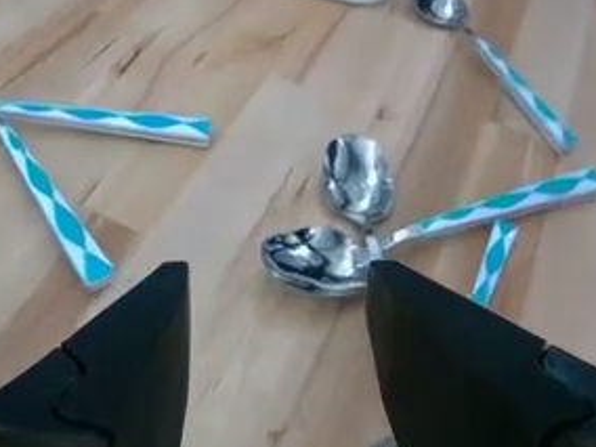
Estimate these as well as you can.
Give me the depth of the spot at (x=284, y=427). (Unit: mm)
The camera is 278 mm from the spot at (x=284, y=427).
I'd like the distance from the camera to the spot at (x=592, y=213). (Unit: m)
0.383 m.
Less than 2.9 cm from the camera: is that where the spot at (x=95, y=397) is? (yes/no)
no
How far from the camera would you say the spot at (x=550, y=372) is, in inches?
Somewhere near 2.9 in.
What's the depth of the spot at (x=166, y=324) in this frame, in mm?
Somewhere near 81 mm.
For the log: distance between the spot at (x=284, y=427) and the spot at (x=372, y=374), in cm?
It comes to 4.6 cm.
